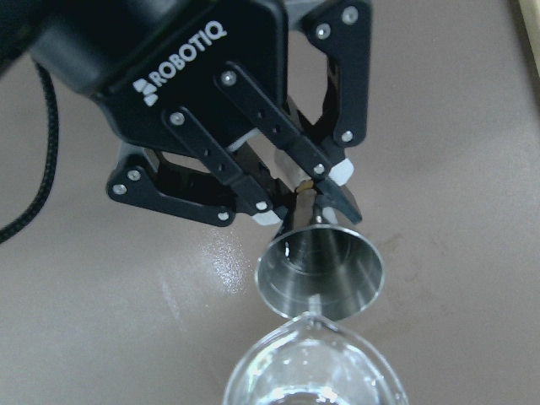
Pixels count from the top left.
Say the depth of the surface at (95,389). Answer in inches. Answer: I'd estimate 15.5 in.
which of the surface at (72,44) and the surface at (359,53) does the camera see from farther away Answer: The surface at (359,53) is further.
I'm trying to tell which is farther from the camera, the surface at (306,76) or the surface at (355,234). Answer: I'd go with the surface at (306,76).
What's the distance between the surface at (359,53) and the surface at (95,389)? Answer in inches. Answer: It comes to 16.2 in.
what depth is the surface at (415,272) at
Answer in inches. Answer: I'd say 12.9 in.
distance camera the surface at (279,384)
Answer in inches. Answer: The depth is 4.9 in.
